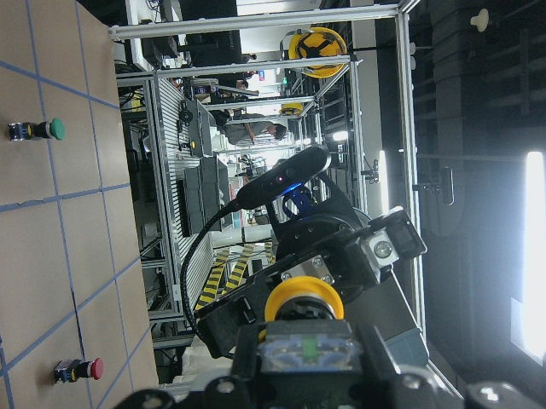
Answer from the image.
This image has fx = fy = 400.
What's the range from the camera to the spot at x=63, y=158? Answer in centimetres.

Roughly 84.9 centimetres.

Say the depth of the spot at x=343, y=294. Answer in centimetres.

Roughly 26.1 centimetres.

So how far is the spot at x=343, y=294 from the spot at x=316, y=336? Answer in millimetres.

Roughly 120 millimetres.

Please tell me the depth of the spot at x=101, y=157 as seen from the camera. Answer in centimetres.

Roughly 106.8 centimetres.

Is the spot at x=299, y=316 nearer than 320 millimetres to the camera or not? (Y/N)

Y.

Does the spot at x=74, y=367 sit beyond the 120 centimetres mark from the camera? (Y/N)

N.

